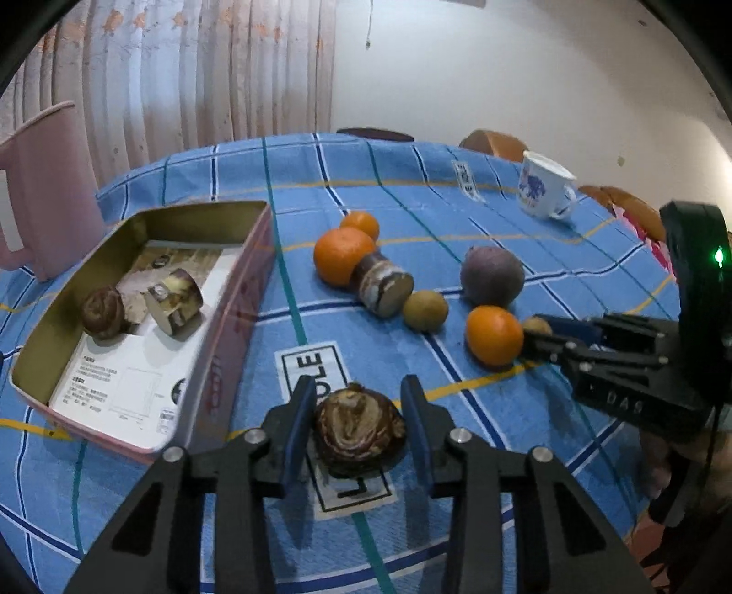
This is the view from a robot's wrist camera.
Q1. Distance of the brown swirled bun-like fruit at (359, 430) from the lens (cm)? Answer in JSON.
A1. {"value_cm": 9.9}

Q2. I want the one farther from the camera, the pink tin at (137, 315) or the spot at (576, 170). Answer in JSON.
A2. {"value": "spot at (576, 170)"}

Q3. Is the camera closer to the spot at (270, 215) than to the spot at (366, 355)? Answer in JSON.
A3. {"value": false}

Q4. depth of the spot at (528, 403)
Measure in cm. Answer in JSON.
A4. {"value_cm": 13.9}

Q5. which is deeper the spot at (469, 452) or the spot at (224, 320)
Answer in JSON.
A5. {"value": "spot at (224, 320)"}

